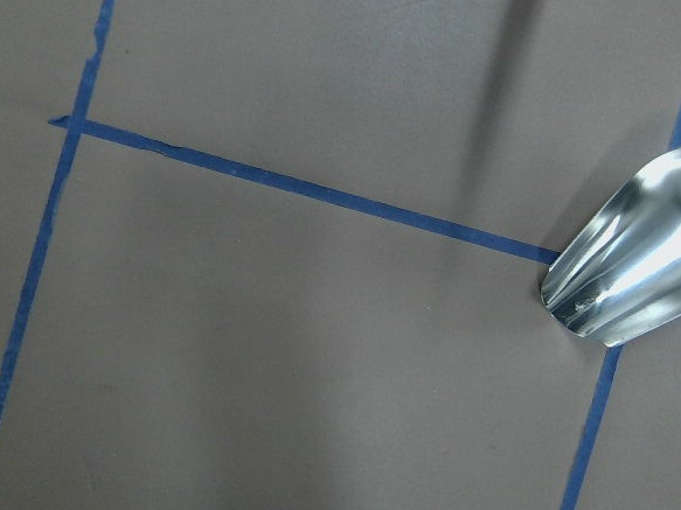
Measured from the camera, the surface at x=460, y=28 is 369 millimeters away.
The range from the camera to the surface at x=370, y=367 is 377 millimeters.
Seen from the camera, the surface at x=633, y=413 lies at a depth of 375 millimeters.
